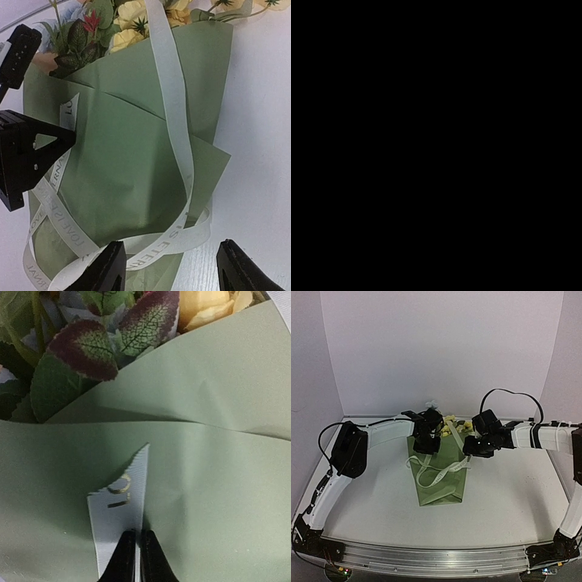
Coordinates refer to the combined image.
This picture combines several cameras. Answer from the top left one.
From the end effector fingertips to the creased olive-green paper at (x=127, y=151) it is four inches.
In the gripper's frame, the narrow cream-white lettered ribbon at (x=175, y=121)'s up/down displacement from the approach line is one inch up.
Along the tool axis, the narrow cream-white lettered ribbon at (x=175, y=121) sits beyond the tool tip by four inches.
